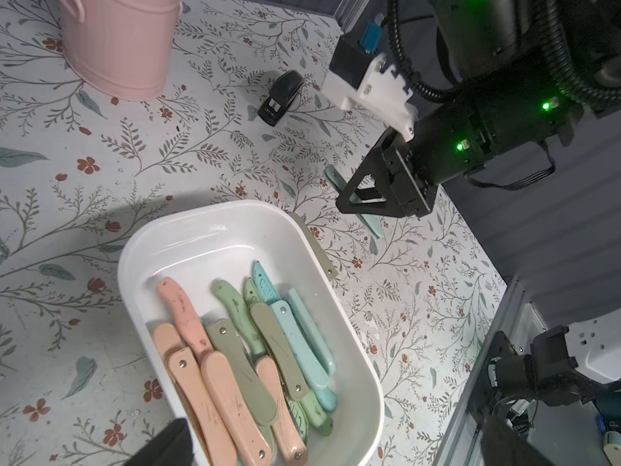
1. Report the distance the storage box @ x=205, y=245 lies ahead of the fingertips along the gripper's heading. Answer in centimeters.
21.4 cm.
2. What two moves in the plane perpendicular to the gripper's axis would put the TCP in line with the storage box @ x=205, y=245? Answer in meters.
Left by 0.132 m; down by 0.031 m.
